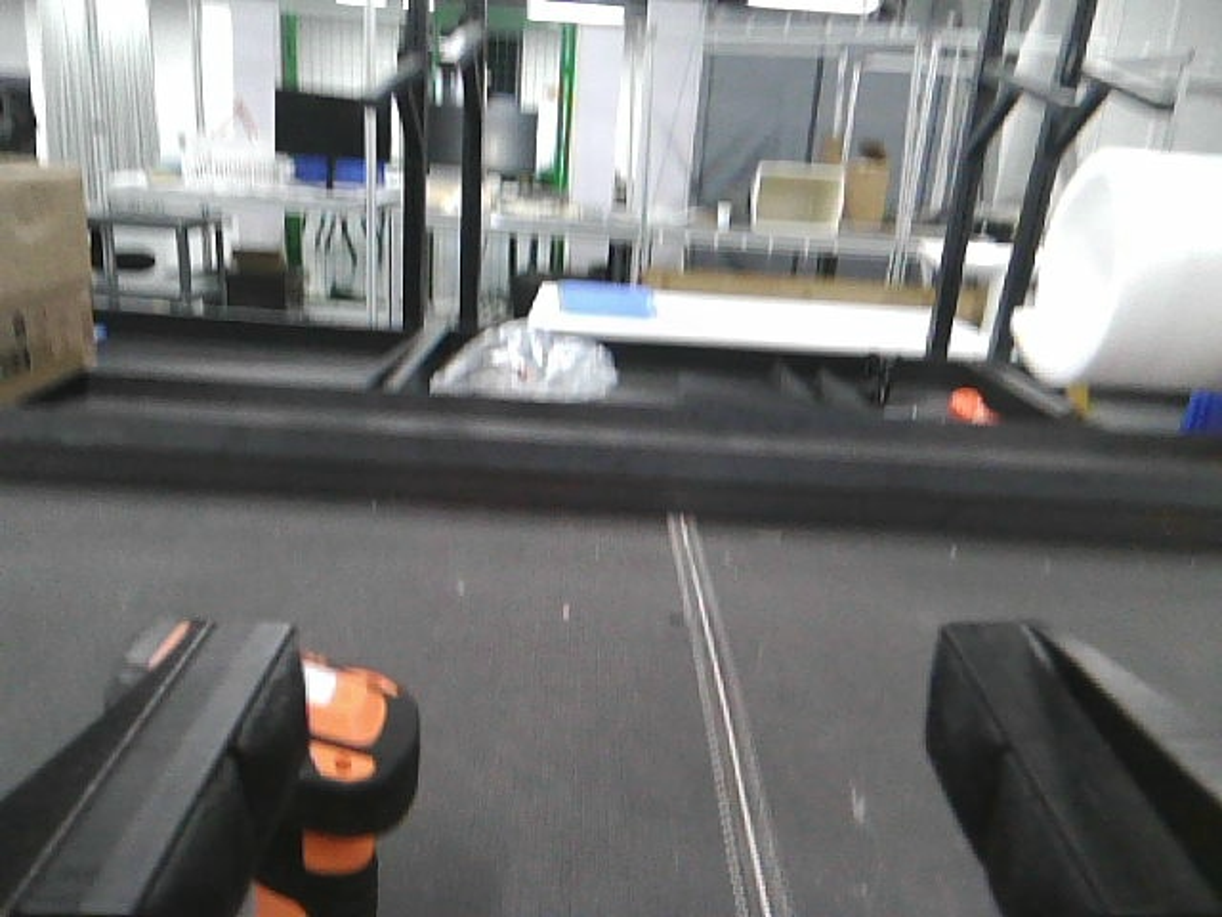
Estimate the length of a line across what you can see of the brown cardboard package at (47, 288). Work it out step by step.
Actual span ≈ 24.9 cm
Endpoints: (47, 169), (47, 386)
Span in the image = 386 - 169 = 217 px
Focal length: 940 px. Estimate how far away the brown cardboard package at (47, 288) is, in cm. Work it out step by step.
Depth = focal length × actual span / span in the image = 940 × 24.9 / 217 = 107.9 cm
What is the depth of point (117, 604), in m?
0.749
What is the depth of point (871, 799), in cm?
56.5
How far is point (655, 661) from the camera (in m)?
0.700
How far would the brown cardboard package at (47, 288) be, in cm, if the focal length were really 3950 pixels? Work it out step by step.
Depth = focal length × actual span / span in the image = 3950 × 24.9 / 217 = 453.2 cm
